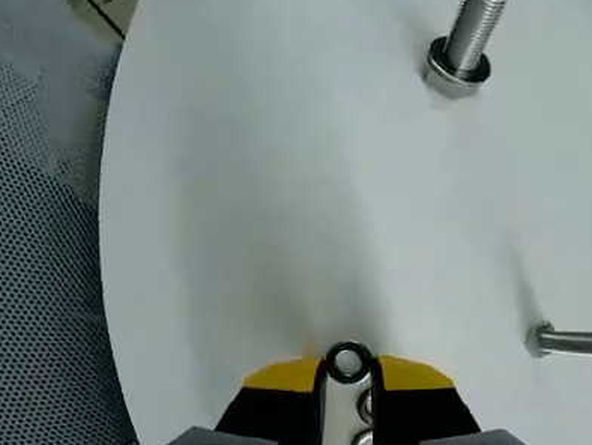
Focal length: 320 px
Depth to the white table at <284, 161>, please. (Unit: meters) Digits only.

0.153

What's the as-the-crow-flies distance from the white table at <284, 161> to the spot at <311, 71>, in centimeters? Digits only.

5.9

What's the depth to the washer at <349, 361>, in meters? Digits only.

0.124

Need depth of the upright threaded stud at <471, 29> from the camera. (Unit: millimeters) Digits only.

110

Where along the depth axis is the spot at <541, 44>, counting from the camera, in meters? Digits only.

0.156

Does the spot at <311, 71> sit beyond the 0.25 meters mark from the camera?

No

